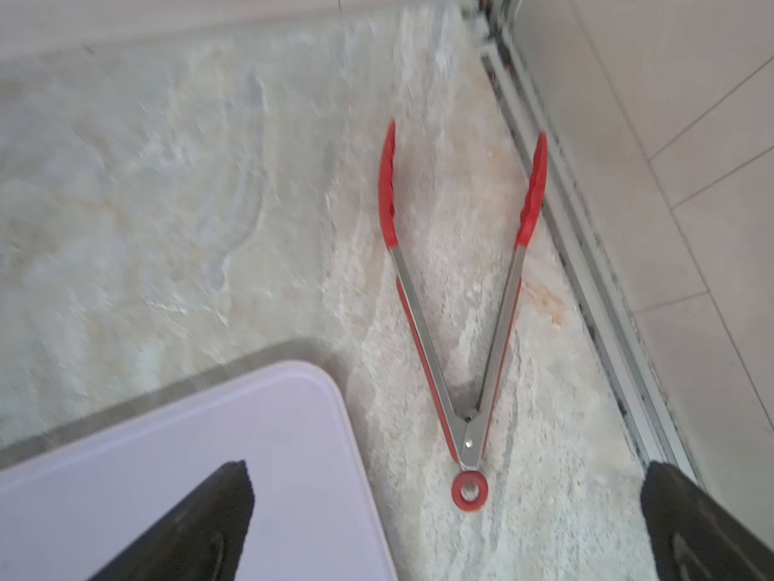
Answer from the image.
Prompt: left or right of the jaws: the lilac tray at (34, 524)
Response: Left.

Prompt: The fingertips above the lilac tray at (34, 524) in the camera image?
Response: Yes.

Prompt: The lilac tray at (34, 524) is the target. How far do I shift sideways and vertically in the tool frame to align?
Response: 22.9 cm left and 13.9 cm down.

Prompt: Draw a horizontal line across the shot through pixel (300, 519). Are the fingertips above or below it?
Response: Above.

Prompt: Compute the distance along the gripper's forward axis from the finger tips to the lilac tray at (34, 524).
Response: Approx. 8.0 cm.

